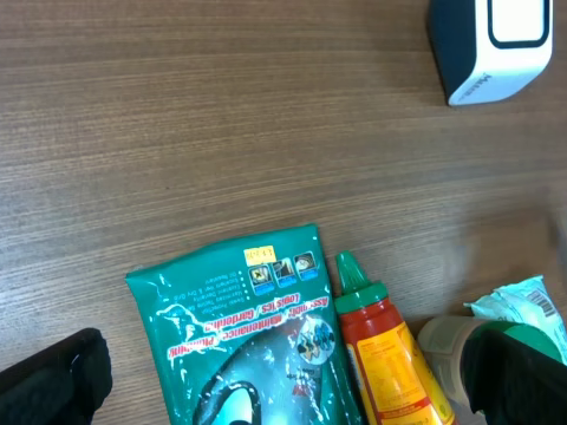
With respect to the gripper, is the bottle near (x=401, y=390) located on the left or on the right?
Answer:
Right
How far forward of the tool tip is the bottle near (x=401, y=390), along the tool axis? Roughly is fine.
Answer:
11 cm
